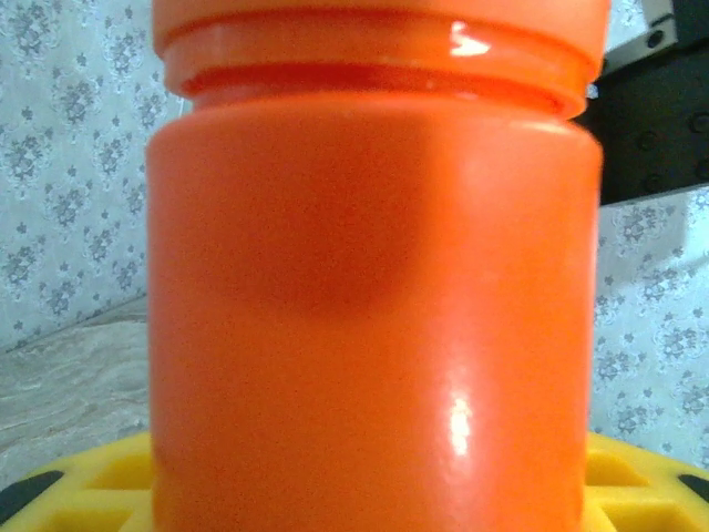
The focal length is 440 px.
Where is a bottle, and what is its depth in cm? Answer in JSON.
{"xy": [370, 309], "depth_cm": 4.3}
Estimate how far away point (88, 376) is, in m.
0.515
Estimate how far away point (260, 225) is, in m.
0.043
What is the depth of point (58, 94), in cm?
47.8
